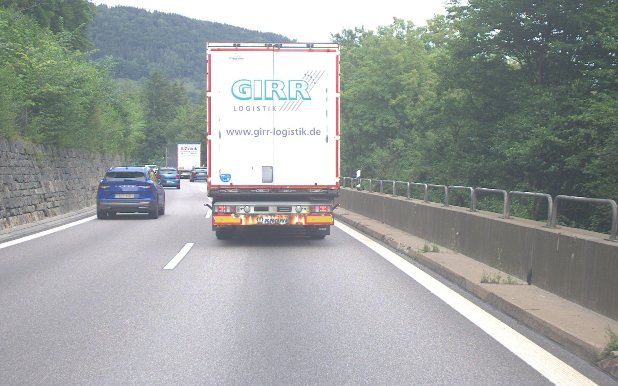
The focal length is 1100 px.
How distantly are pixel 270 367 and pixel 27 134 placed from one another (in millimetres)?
22552

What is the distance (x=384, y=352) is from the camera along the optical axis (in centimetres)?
938

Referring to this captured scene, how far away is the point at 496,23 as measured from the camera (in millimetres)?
35678

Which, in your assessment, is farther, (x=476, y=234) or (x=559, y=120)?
(x=559, y=120)

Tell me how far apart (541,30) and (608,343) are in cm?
2800

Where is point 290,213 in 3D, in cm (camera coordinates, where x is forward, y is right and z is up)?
(2087, -31, -47)

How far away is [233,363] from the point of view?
8680mm

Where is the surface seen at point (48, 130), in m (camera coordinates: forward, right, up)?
(33.92, -7.96, 1.78)

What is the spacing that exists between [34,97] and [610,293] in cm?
2609

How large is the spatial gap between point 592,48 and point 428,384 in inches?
913

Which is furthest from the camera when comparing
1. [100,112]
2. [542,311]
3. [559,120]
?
[100,112]

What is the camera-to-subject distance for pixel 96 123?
151ft

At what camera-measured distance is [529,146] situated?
31.9 m

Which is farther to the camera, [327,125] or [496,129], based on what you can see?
[496,129]

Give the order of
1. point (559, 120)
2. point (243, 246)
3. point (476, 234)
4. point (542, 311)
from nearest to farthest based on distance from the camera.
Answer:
point (542, 311)
point (476, 234)
point (243, 246)
point (559, 120)

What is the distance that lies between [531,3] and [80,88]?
47.6ft

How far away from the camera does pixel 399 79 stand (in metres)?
65.5

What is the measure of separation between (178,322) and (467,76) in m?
31.0

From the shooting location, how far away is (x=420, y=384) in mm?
7980

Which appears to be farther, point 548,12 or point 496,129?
point 496,129

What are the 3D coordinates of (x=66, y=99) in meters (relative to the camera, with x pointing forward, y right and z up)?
(35.95, -7.85, 2.91)

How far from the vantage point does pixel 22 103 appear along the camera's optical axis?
98.3 feet

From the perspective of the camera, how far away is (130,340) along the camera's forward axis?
9.91 m
